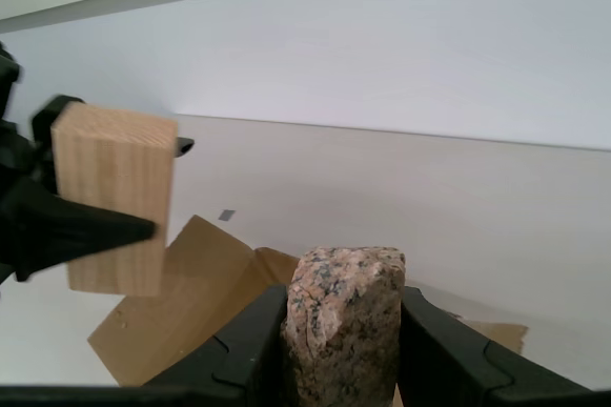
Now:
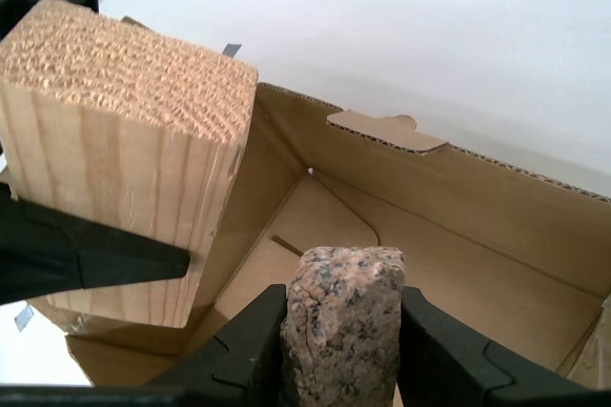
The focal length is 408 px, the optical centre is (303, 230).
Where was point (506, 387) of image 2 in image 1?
on the gripper
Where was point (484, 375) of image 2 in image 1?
on the gripper
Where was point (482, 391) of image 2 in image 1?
on the gripper
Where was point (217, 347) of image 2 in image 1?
on the gripper
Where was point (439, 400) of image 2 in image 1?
on the gripper
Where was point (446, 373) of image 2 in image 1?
on the gripper
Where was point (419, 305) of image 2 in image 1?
on the gripper
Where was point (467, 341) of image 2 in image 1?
on the gripper
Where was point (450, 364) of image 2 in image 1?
on the gripper
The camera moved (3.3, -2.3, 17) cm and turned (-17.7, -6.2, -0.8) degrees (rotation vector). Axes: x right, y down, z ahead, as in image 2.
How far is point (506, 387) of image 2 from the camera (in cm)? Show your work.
Match in image 1: it moves with the camera, so can't triangulate
Depth ≈ 5.7 cm
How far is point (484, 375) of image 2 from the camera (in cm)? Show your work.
Match in image 1: it moves with the camera, so can't triangulate
Depth ≈ 6.0 cm
